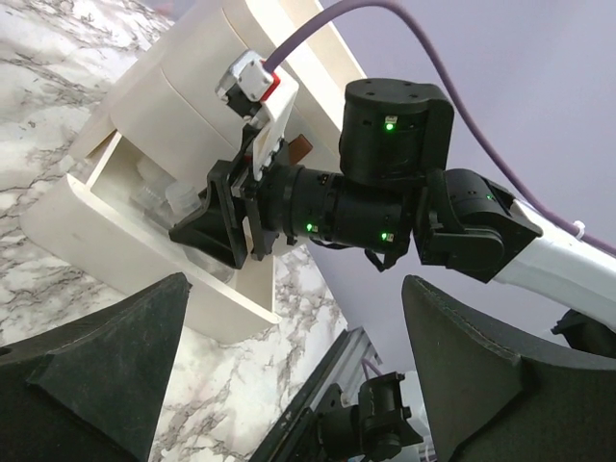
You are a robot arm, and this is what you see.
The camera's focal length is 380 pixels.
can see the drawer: Yes.
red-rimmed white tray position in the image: Not visible.
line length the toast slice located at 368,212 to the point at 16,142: No toast slice visible.
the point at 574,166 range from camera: 59.0 cm.
